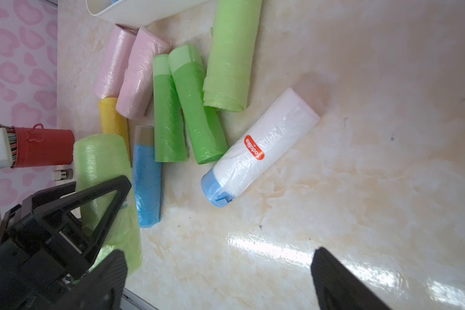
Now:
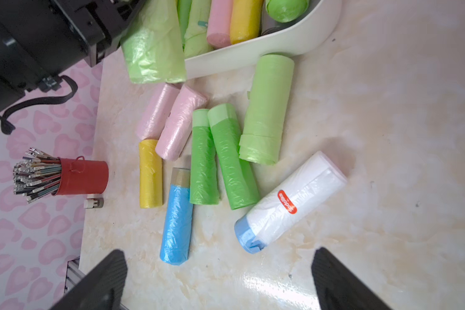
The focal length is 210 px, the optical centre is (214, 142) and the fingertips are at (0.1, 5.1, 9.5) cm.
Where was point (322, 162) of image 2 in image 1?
[292, 99]
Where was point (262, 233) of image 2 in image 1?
[229, 184]
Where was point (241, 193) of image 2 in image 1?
[206, 144]
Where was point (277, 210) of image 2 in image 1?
[243, 157]
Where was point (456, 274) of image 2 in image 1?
[428, 206]
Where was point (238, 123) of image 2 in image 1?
[203, 68]
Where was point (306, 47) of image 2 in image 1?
out of view
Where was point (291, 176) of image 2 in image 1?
[259, 120]
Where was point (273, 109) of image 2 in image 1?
[238, 43]
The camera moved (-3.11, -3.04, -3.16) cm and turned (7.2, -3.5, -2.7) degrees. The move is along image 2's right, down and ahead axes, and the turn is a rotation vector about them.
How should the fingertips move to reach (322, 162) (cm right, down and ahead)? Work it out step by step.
Match in image 1: (292, 99)
Lens distortion: small, but non-square pixels can throw off triangulation
Depth by eye ≈ 22.6 cm
Right of the camera = (x - centre x) * depth / focal length = (322 - 214) * 22.6 / 210 = 11.6 cm
Down from the camera = (y - centre y) * depth / focal length = (162 - 142) * 22.6 / 210 = 2.2 cm
Offset = (right, down, depth) - fingertips = (11.6, 2.2, 22.6) - (0.1, 5.1, 9.5) = (11.5, -2.9, 13.1) cm
Between the fingers? no
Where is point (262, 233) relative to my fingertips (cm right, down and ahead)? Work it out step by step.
Match in image 1: (229, 184)
Lens distortion: small
Without the rotation = (229, 184) rotated by (-7.2, 3.5, 2.7) degrees = (240, 214)
Parallax in x = 240 - 262 = -22 px
Pixels from centre = 240 - 214 = 26 px
Depth = (focal length * move right - pixels from centre * move ahead) / parallax = (210 * (-3.11) - 26 * (-3.16)) / (-22) = (-653.1 - (-82.16)) / (-22) = -570.94 / (-22) = 26.0 cm
Right of the camera ≈ 5.9 cm
Down from the camera ≈ 10.6 cm
Offset = (right, down, depth) - fingertips = (5.9, 10.6, 26.0) - (0.1, 5.1, 9.5) = (5.8, 5.5, 16.5) cm
Between the fingers? no
